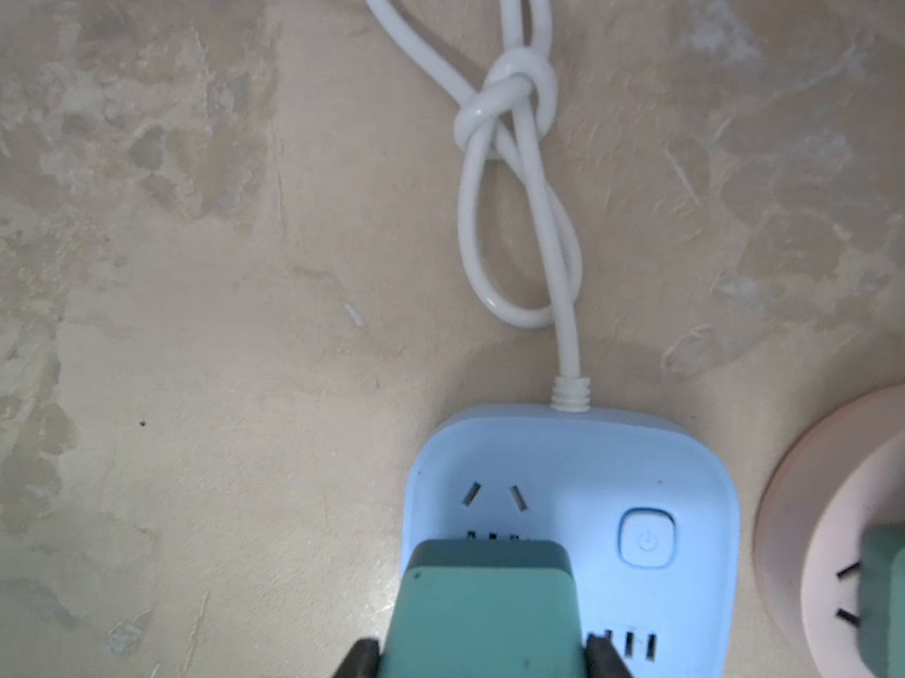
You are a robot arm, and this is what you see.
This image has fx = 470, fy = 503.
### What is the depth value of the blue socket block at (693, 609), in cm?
13.6 centimetres.

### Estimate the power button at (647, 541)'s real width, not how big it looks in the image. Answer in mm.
16 millimetres wide.

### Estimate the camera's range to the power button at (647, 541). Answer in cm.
It's 13.4 centimetres away.

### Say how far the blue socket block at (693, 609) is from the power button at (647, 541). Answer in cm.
That's roughly 2.4 centimetres.

